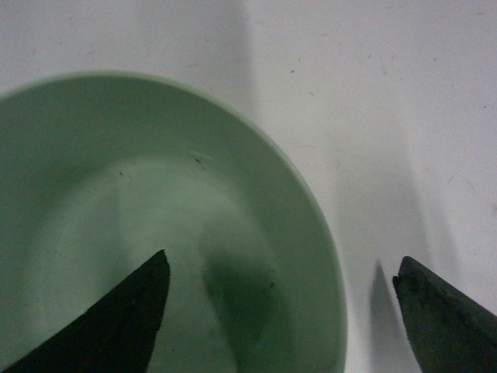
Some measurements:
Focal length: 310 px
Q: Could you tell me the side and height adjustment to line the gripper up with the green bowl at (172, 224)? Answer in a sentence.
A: Go 41 mm left and 1 mm up.
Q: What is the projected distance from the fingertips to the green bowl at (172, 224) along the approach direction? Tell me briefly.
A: 19 mm more.
